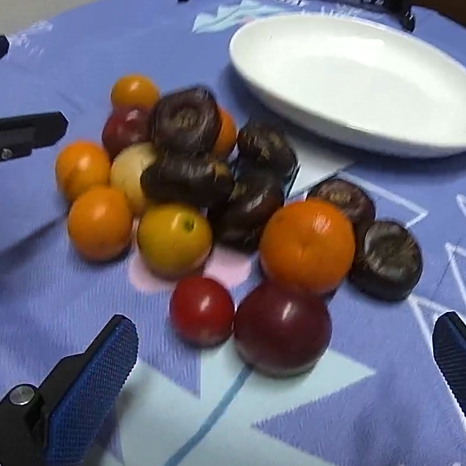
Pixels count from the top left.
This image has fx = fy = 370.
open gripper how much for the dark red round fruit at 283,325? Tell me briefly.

Around 38mm, I'd say.

